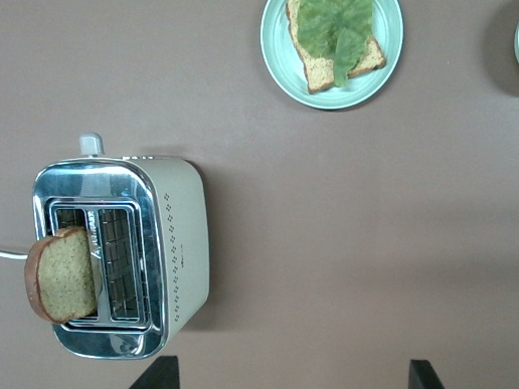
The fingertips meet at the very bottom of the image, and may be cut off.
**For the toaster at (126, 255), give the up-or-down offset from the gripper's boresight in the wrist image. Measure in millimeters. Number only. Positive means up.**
+8

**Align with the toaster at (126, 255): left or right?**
left

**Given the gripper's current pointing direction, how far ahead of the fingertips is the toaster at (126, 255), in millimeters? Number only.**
306

